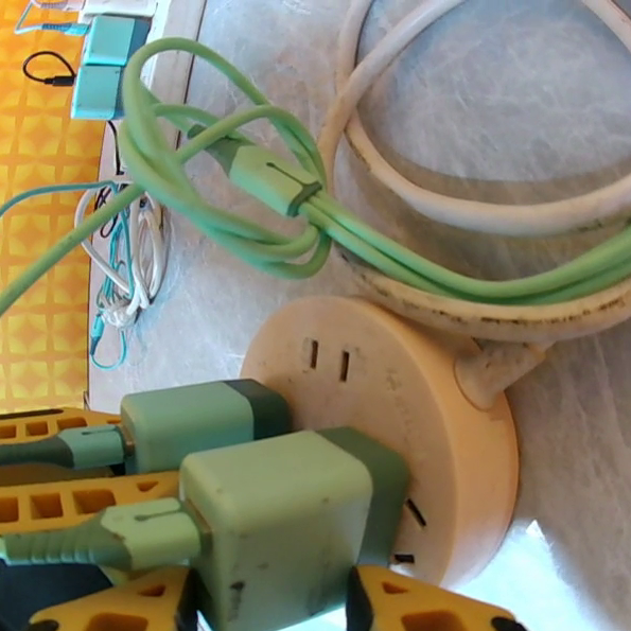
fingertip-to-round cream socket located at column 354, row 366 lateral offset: 0.7 in right
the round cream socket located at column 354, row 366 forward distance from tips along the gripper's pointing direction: 1.5 in
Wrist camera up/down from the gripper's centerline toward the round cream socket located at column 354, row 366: up
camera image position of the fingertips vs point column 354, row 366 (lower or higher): lower
